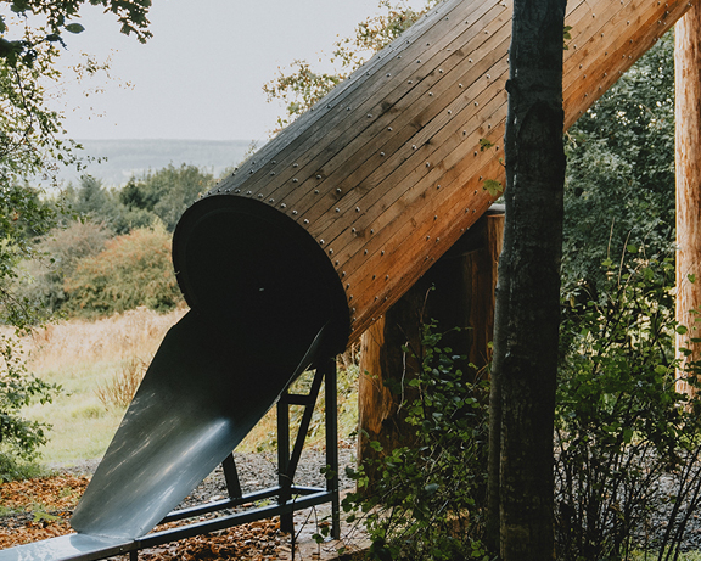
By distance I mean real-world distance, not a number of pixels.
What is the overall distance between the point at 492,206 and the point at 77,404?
34.2 ft

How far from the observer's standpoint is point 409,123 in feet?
16.7

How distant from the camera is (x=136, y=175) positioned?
30.2m

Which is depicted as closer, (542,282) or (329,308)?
(542,282)

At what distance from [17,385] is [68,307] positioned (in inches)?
488

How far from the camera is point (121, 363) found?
1547cm

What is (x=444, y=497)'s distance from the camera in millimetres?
4143

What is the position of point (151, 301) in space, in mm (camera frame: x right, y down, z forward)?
(-3738, 336, 22241)

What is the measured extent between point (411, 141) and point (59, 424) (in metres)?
9.83

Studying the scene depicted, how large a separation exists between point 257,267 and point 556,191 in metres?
3.06

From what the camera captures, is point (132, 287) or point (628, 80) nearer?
point (628, 80)

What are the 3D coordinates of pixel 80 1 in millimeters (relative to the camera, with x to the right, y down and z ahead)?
(-950, -1000, 4039)

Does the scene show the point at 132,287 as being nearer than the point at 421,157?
No

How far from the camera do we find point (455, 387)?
434 cm

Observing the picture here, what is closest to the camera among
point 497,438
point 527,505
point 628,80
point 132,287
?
point 527,505

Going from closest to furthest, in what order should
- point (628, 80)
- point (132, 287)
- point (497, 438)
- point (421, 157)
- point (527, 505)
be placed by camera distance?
1. point (527, 505)
2. point (497, 438)
3. point (421, 157)
4. point (628, 80)
5. point (132, 287)

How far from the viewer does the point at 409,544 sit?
4.15 meters

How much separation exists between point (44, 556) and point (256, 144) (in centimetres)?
1286

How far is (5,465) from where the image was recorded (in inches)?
407

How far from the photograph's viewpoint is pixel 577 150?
12630 millimetres

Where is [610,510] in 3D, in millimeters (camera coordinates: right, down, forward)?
(1094, 963, 4652)

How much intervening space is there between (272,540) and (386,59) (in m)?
2.61

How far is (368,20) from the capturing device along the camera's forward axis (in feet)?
49.1
